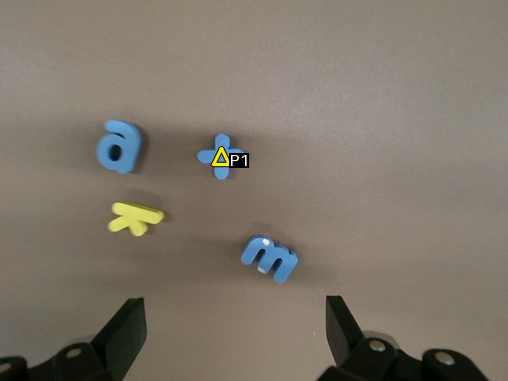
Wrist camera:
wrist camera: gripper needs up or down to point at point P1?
Up
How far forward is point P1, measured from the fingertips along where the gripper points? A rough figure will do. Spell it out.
Two inches
